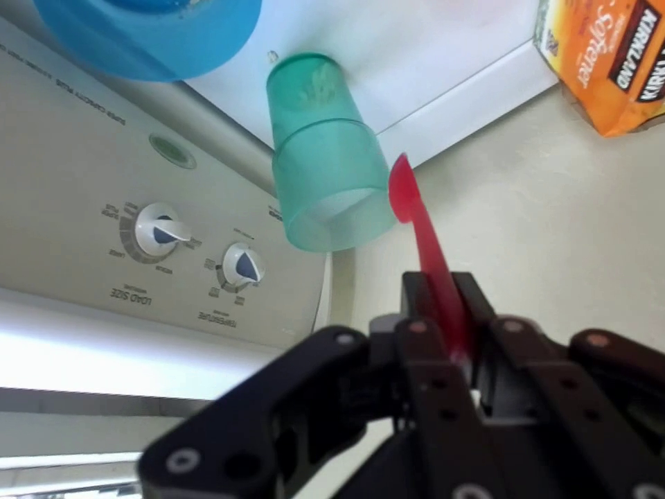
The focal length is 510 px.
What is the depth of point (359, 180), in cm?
33.6
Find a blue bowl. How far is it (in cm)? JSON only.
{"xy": [158, 51], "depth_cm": 33.4}
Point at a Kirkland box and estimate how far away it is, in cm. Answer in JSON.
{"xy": [629, 59], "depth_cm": 35.5}
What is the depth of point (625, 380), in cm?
11.1
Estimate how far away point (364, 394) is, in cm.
12.1
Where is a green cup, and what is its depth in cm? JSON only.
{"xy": [332, 163], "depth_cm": 34.3}
